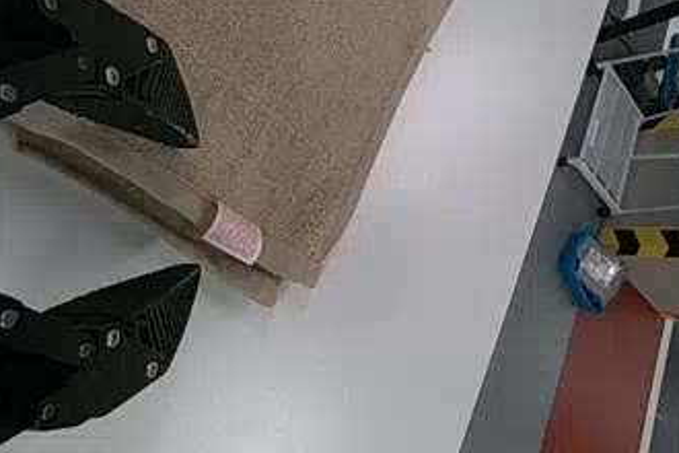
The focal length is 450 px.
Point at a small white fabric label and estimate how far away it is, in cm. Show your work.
Position in the image: (233, 233)
Edges: (212, 222), (259, 248)
Span in pixels = √((259 − 212)² + (248 − 222)²) = 54 px
Physical span ≈ 2.5 cm
Depth = focal length × physical span ÷ span in pixels = 450 × 2.5 ÷ 54 = 20.8 cm
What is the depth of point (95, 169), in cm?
18.8
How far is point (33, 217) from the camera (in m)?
0.180
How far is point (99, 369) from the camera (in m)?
0.125
